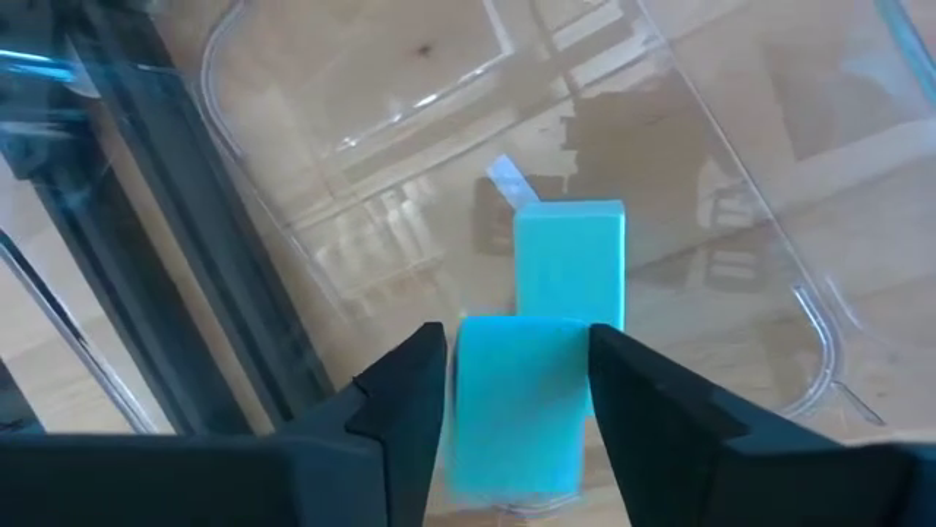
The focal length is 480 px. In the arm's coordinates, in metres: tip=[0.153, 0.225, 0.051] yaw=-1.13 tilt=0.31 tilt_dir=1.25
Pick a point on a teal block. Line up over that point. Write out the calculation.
Teal block: pixel (521, 410)
Where the gripper would land: (515, 351)
Gap right in the image ~ 0.002 m
Gap up in the image ~ -0.012 m
Image right, in the arm's axes = (cos(yaw), sin(yaw)) = (cos(-1.13), sin(-1.13)) = (0.427, -0.904)
Image up, in the arm's axes = (-sin(yaw), cos(yaw)) = (0.904, 0.427)
Move = gap right * image right + gap up * image up = 0.002 * (0.427, -0.904) + (-0.012) * (0.904, 0.427) = (-0.010, -0.007) m
New position = tip + move = (0.153, 0.225) + (-0.010, -0.007) = (0.143, 0.218) m
Distance to move = sqrt((-0.010)**2 + (-0.007)**2) = 0.012 m
Lined up before moving (within 0.02 m)? 0.012 < 0.02, so yes
